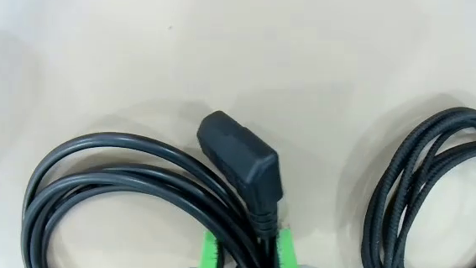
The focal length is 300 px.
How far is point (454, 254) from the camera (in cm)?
16.6
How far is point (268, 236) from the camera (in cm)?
13.1
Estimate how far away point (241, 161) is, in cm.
11.0
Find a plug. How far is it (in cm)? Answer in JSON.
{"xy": [243, 157], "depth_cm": 10.9}
